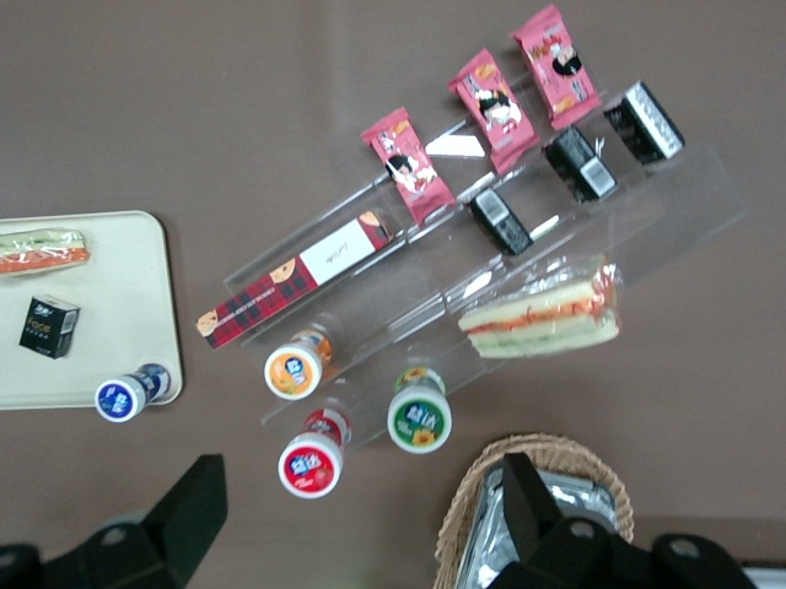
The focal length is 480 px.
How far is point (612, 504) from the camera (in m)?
0.56
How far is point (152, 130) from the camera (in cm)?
61.3
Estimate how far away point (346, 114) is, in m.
0.59
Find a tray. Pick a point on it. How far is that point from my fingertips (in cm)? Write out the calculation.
Where the fingertips would meet: pixel (368, 457), depth: about 15.5 cm
Tray: pixel (120, 291), depth: about 64.0 cm
Ahead = object depth - fingertip depth = 64.0 - 15.5 = 48.5 cm
Right of the fingertips: about -36.8 cm
Down from the fingertips: about -5.8 cm
Total distance = sqrt(ahead^2 + right^2 + down^2) = sqrt(48.5^2 + (-36.8)^2 + (-5.8)^2) = 61.2 cm
